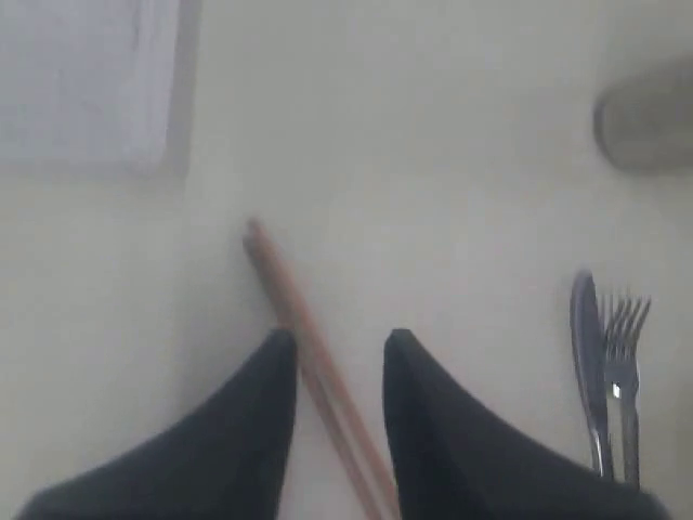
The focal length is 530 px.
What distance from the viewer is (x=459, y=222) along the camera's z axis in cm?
33.0

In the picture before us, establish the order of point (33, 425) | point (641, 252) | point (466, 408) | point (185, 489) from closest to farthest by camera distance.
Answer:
point (185, 489), point (466, 408), point (33, 425), point (641, 252)

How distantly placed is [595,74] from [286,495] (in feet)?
1.067

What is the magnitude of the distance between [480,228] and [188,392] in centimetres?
19.6

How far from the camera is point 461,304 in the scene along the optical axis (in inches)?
12.79

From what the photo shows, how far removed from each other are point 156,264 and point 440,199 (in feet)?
0.560

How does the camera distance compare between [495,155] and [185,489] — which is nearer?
[185,489]

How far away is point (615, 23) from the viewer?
1.196 feet

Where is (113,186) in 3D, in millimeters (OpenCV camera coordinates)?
(-127, -27, 294)

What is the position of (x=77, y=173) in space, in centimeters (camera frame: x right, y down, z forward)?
(-14.5, -3.4, 29.1)

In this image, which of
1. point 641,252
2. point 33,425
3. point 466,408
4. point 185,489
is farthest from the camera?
point 641,252

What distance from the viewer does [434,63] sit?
0.337 m

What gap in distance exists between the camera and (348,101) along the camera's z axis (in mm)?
324

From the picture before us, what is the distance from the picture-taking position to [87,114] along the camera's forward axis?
0.295m

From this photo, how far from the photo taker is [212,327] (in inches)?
11.69

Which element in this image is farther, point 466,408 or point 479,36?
point 479,36

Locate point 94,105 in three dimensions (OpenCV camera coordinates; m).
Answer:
(-0.138, -0.072, 0.296)

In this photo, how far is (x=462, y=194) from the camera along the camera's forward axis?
0.332 meters

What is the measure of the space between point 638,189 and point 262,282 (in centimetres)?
25.0

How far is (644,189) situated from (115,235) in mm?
328

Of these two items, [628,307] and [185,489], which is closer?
[185,489]

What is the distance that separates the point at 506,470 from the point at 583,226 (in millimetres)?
313

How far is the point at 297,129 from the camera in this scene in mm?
316
